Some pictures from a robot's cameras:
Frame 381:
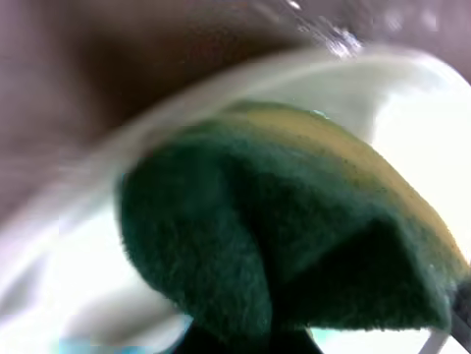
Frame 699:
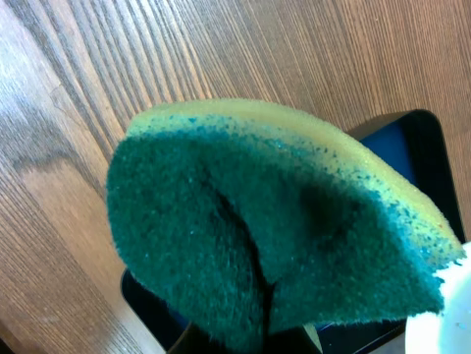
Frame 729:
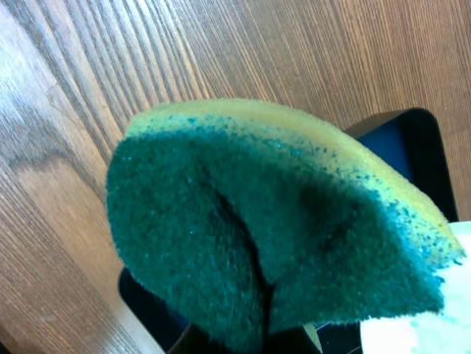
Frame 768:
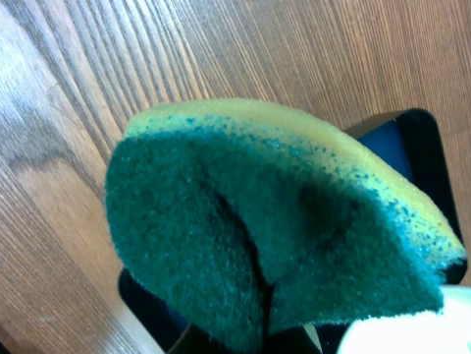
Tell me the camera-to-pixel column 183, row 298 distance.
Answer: 67 mm.
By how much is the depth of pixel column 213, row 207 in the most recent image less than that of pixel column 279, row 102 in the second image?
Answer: 188 mm.
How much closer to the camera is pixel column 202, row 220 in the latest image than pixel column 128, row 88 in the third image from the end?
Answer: 164 mm.
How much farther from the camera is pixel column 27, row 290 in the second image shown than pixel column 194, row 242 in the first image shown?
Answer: 182 mm.
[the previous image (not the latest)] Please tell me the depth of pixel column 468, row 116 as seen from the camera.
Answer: 293 mm.
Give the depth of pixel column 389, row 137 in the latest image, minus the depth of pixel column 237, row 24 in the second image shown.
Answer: 43 mm.
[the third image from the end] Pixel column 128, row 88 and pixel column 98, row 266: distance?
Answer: 141 mm.
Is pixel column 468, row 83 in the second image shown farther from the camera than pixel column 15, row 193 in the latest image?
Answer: Yes.
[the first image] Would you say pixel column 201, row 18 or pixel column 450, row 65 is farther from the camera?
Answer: Pixel column 450, row 65.
